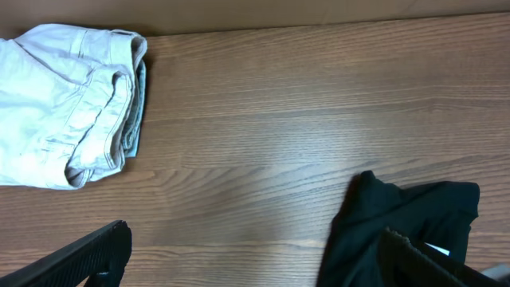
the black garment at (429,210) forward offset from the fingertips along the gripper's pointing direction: 23.3cm
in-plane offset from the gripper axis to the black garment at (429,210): right 26.0cm; down 18.8cm
